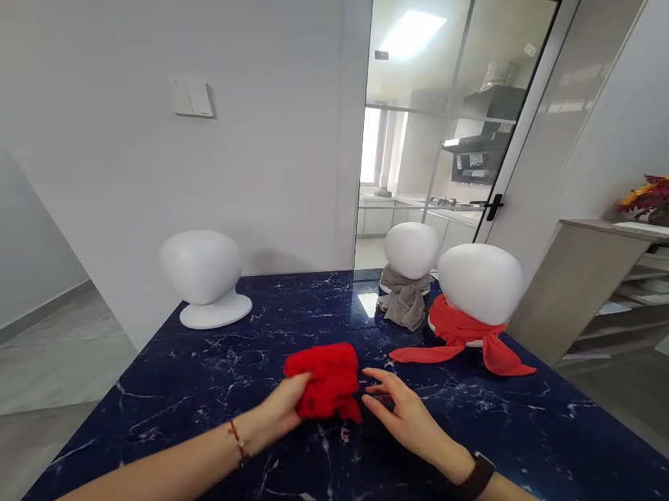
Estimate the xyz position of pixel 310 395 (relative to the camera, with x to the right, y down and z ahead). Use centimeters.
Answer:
(-3.2, 27.3, 34.2)

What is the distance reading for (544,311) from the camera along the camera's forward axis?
112.5cm

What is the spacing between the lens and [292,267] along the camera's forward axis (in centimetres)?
87.7

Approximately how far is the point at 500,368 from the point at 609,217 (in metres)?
1.280

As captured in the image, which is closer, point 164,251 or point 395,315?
point 164,251

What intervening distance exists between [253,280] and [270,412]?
59.5cm

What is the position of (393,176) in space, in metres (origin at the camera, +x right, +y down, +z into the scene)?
(0.789, -1.293, 3.110)

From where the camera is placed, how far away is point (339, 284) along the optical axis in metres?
0.800

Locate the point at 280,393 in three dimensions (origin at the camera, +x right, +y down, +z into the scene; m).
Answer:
(-0.071, 0.257, 0.330)

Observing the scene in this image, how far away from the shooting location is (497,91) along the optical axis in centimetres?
174.8

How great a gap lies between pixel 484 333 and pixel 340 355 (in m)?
0.312

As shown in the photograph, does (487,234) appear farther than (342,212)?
Yes

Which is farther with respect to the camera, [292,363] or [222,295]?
[222,295]

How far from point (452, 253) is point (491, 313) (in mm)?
175

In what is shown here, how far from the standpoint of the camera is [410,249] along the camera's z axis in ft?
2.141

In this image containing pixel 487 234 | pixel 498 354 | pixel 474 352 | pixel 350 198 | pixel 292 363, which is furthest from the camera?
pixel 487 234

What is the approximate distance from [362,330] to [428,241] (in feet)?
1.182

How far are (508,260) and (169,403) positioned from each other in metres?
0.692

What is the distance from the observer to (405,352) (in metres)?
0.483

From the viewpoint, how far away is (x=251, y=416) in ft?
0.986

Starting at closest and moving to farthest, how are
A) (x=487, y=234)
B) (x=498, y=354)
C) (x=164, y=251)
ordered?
(x=498, y=354) → (x=164, y=251) → (x=487, y=234)

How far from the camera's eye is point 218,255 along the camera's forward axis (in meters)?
0.563

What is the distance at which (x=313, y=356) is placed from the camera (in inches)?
14.99
